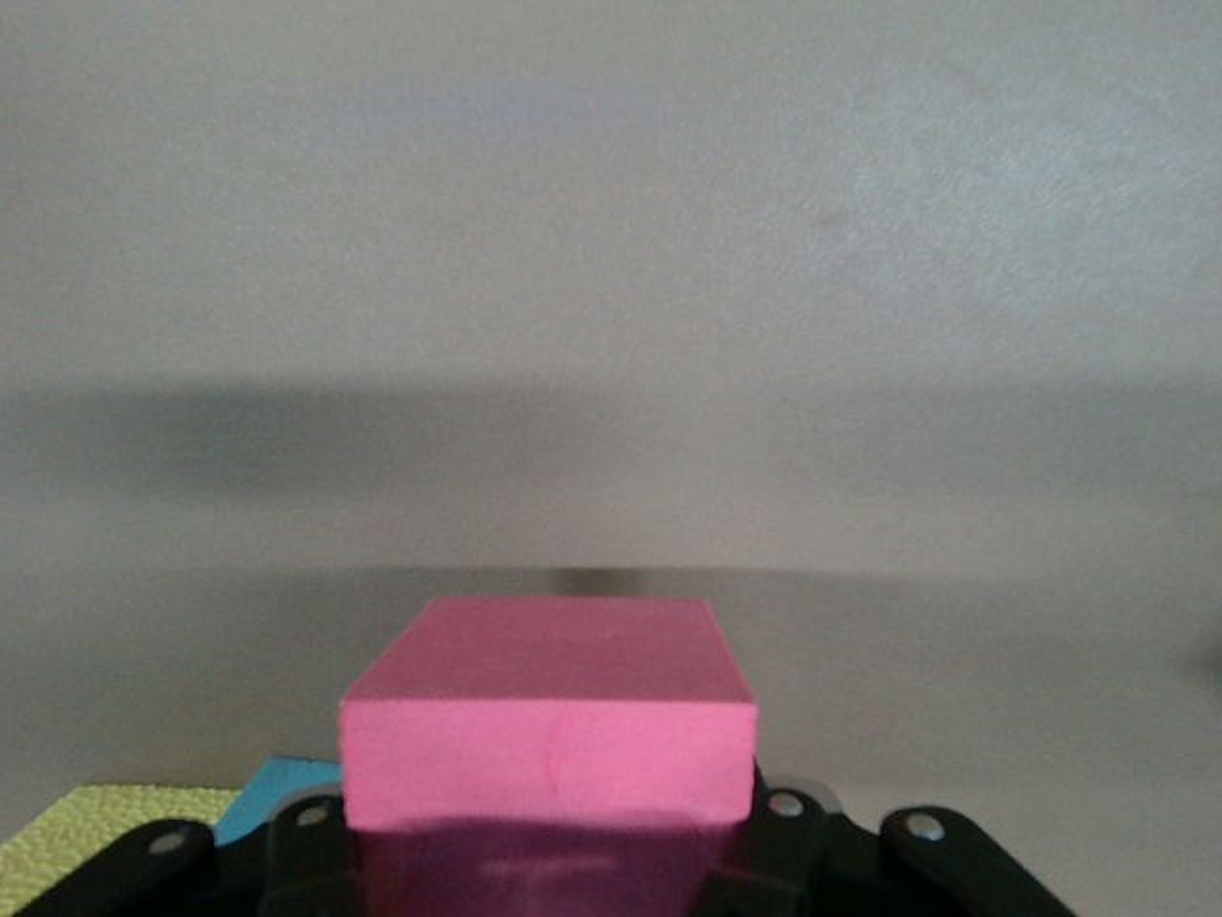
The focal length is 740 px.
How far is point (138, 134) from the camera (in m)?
0.189
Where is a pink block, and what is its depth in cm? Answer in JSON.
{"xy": [516, 711], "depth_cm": 10.7}
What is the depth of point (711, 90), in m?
0.180
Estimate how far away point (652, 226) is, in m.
0.187
